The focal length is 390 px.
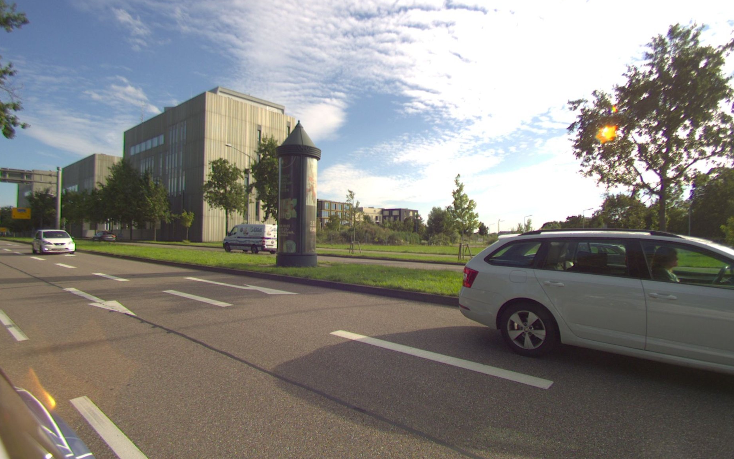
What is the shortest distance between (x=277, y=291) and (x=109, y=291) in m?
4.24

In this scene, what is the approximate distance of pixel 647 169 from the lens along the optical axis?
1902 cm

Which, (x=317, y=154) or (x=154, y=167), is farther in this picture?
(x=154, y=167)

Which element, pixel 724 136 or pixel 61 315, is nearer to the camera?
pixel 61 315

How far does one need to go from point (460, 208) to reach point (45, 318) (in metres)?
21.0

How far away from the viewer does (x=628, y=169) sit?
18663mm

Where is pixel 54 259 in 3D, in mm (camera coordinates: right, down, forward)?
(-16879, 1555, 21116)

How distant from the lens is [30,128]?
14.2 m

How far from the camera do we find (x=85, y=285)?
10790 millimetres

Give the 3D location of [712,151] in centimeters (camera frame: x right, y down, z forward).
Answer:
(1541, -340, 1768)

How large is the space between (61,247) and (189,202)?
43.0m

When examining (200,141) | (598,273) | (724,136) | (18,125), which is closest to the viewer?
(598,273)

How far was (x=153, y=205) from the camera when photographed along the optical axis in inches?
2142

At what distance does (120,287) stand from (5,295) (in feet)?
7.67

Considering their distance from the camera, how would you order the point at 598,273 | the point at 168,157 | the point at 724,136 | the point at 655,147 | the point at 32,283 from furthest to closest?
the point at 168,157 → the point at 655,147 → the point at 724,136 → the point at 32,283 → the point at 598,273

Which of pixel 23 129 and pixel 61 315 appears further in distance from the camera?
pixel 23 129

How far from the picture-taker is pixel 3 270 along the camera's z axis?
49.3 feet

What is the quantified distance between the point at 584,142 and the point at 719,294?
689 inches

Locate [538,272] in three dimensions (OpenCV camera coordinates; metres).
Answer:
(1.99, 0.49, 4.59)

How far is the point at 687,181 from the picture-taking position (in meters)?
18.7

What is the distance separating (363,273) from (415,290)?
11.6ft

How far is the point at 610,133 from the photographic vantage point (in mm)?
18304

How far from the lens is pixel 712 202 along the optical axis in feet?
242
